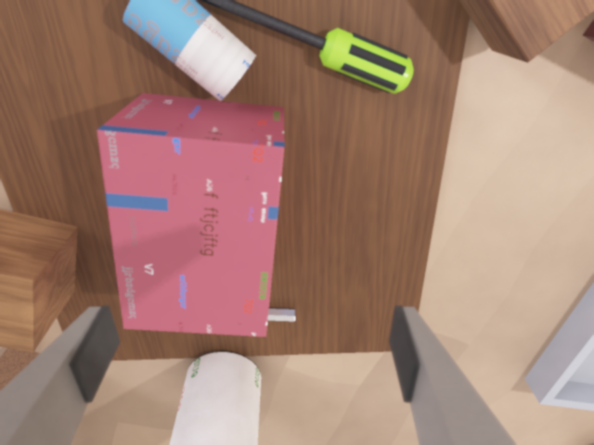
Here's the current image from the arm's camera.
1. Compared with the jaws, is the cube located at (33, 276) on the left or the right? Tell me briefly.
Looks like left.
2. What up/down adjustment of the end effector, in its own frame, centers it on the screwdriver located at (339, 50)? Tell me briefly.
Just 3.9 cm up.
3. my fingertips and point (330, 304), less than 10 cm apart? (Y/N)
N.
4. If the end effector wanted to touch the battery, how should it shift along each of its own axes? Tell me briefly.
The battery is 3.3 cm to the left, 4.4 cm up and 11.3 cm forward.
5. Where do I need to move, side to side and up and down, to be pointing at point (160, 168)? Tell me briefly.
It needs 4.3 cm to the left and 0.4 cm up.
